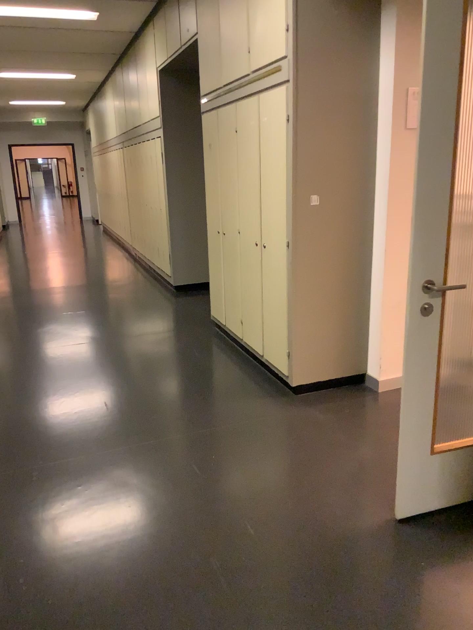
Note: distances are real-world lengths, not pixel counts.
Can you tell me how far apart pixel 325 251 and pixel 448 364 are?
130 cm

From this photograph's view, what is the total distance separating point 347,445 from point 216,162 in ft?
8.06

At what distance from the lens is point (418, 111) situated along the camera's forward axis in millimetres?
1847

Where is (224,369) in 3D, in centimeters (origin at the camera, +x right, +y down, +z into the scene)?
(-8, 44, 377)

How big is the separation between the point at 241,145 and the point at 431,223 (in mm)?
2006

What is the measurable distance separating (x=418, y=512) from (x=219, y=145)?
294 cm

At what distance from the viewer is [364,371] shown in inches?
135

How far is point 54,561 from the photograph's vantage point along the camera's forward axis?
6.40ft

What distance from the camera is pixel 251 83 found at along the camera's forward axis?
3.26 metres

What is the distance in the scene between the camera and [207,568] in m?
1.90

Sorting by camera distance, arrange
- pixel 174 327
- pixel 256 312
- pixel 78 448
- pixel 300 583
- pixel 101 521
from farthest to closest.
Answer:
pixel 174 327 > pixel 256 312 > pixel 78 448 > pixel 101 521 > pixel 300 583

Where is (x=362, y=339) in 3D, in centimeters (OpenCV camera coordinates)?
(82, 20, 337)

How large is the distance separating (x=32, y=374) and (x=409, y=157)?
9.51ft

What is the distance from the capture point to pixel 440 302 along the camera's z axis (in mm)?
1880

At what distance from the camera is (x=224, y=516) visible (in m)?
2.18

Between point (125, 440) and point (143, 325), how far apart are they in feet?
6.97

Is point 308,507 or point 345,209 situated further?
point 345,209

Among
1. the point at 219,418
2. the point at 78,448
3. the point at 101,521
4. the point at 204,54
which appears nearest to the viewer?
the point at 101,521

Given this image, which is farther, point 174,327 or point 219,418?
point 174,327

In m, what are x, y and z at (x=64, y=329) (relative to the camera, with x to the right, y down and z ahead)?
(-1.55, 0.20, 4.73)

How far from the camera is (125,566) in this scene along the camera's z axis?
1.92m

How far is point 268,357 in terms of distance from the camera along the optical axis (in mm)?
3537

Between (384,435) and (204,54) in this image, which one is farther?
(204,54)
